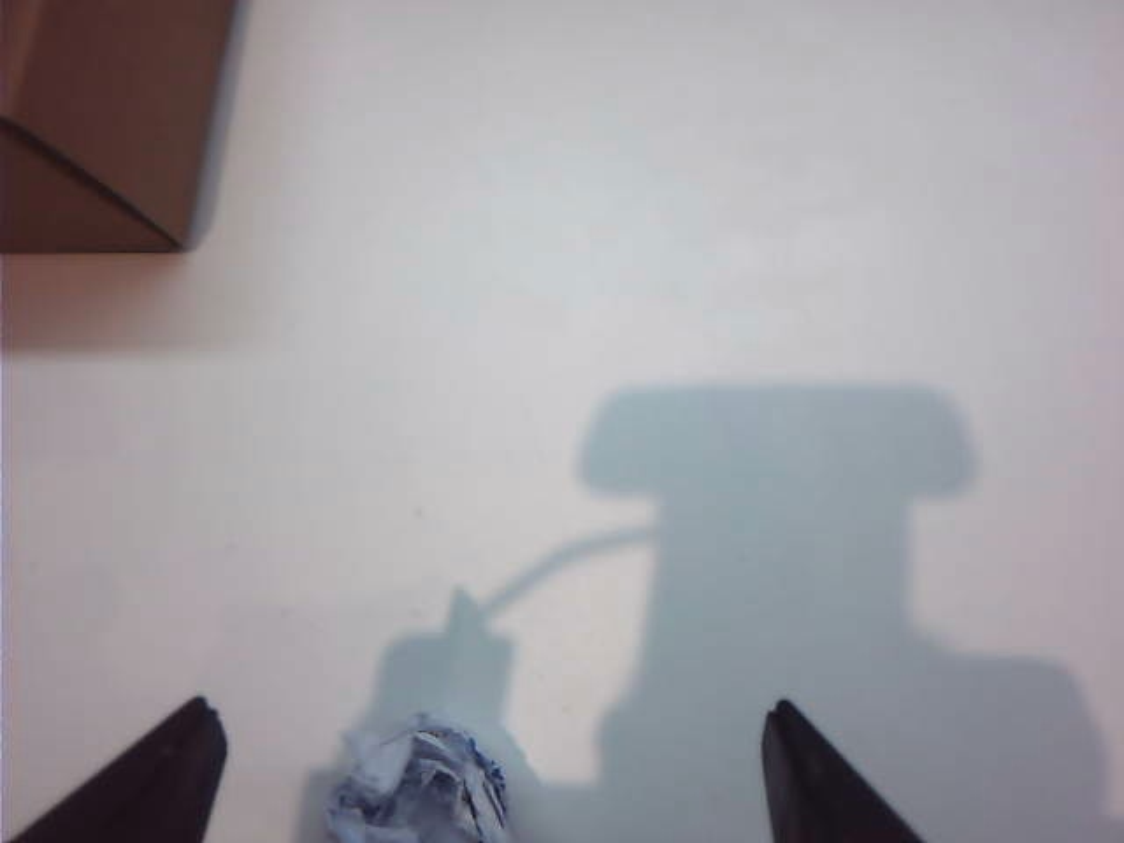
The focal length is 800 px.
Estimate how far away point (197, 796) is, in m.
0.090
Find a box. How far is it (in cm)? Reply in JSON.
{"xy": [106, 123], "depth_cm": 18.3}
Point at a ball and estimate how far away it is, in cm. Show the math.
Pixel: (424, 780)
Edge pixels: (339, 778), (504, 778)
Span in the image = 504 − 339 = 165 px
Real span ≈ 3.3 cm
Depth = focal length × real span / span in the image = 800 × 3.3 / 165 = 16.0 cm
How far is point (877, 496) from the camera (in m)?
0.181
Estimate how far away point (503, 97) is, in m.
0.217
